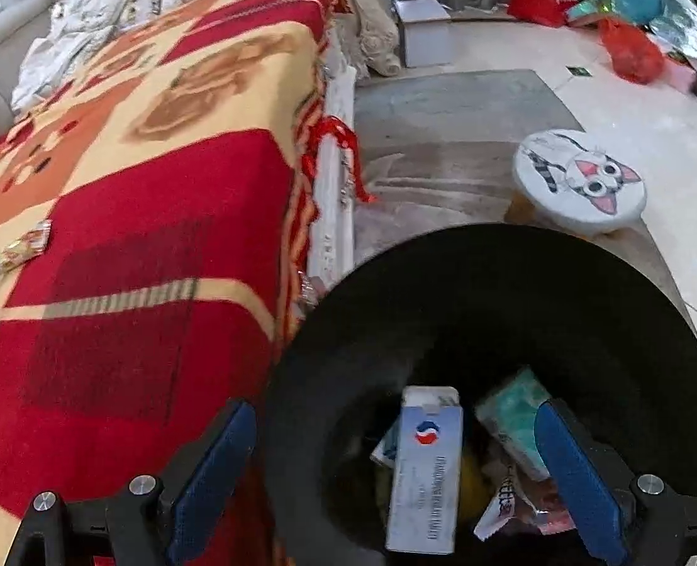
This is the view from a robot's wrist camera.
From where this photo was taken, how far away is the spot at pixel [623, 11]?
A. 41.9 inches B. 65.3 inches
A
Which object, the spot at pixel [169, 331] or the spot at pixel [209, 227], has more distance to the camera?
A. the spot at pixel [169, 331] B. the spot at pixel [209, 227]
B
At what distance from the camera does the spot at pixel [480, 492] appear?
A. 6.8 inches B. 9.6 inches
B
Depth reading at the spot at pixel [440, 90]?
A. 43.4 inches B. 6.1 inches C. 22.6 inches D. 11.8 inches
A
